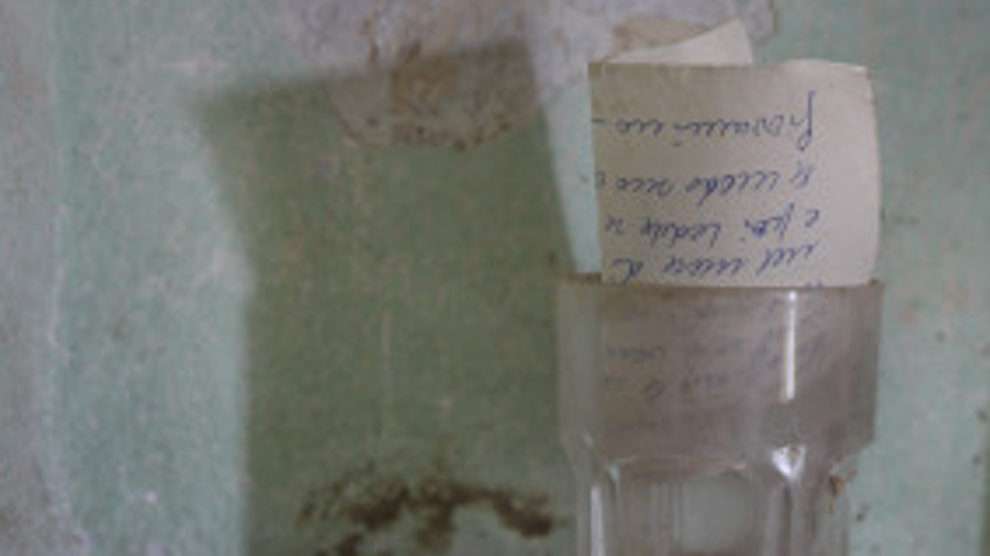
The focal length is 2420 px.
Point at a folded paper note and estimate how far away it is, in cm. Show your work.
Position in the image: (732, 169)
Opposite edges: (596, 138), (876, 201)
Apparent size = sqrt((876 - 596)**2 + (201 - 138)**2) = 287 px
Actual size ~ 7.2 cm
Distance = focal length * actual size / apparent size = 2420 * 7.2 / 287 = 60.7 cm
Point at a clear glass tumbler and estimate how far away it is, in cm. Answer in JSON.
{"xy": [715, 463], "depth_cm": 61.2}
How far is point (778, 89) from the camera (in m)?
0.604
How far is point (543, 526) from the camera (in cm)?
67.6
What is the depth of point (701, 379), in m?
0.607
